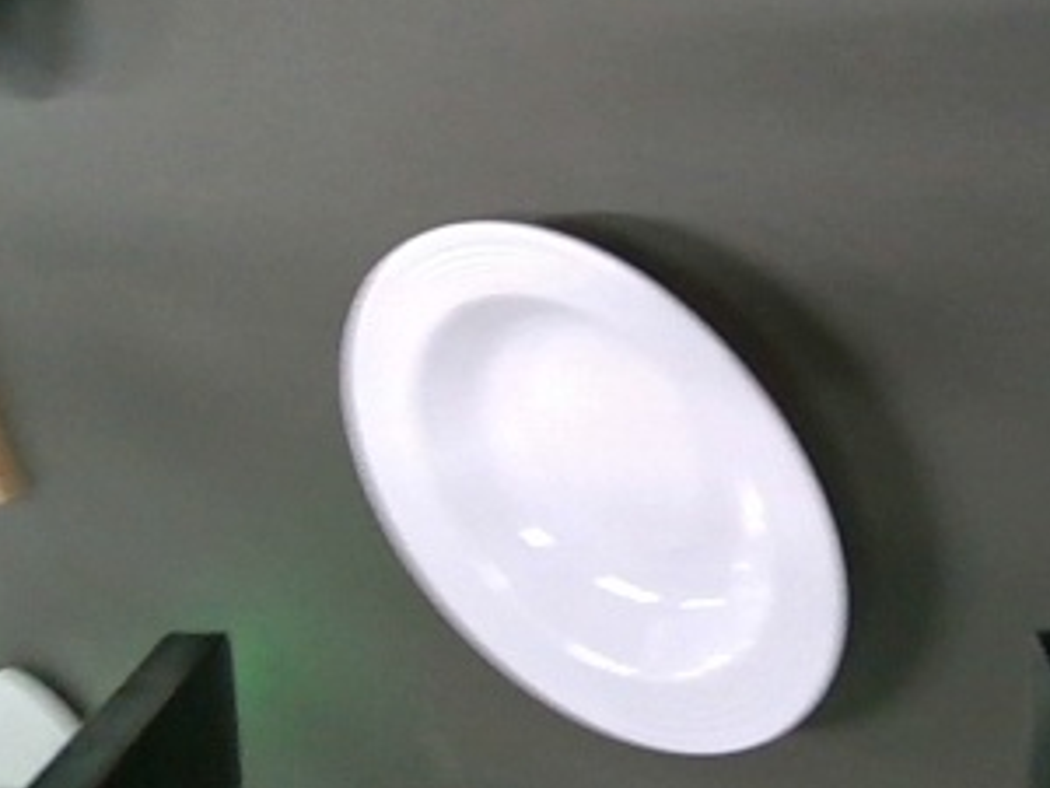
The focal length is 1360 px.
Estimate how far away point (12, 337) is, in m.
0.757
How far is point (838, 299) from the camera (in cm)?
43.0
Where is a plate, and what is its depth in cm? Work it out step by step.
Location: (589, 485)
Edge pixels: (374, 269), (815, 710)
Size in pixels = sqrt((815 - 374)^2 + (710 - 269)^2) = 624 px
Actual size: about 22.1 cm
Depth = focal length * actual size / size in pixels = 1360 * 22.1 / 624 = 48.2 cm
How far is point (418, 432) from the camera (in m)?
0.543
